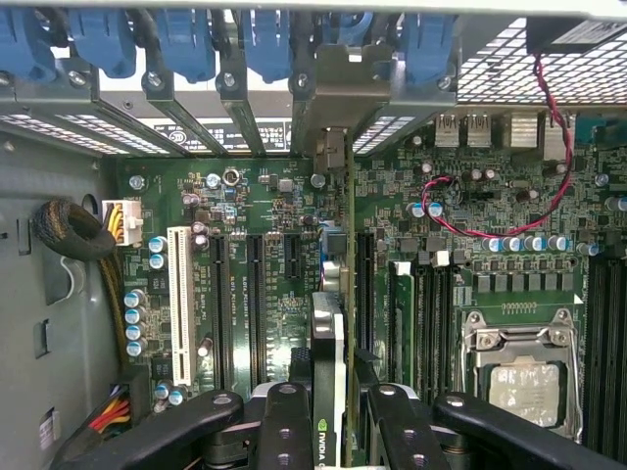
depth to the gpu at (327, 342): 0.126 m
the motherboard at (245, 195) camera depth: 0.217 m
the spot at (214, 85) to the spot at (322, 42) straight line: 0.032 m
d(the spot at (256, 254), the spot at (409, 164)): 0.101 m
